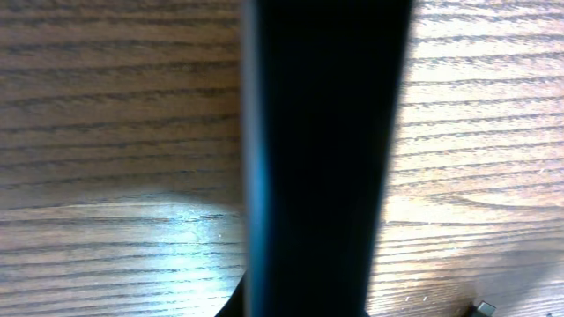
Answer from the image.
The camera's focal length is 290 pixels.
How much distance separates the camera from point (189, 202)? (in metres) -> 0.096
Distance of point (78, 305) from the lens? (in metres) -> 0.101
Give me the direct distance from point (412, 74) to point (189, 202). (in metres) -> 0.088
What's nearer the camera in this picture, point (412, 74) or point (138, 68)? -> point (138, 68)
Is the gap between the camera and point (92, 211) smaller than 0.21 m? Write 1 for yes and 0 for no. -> 1
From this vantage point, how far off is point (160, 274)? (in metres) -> 0.105
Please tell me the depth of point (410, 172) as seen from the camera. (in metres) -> 0.117
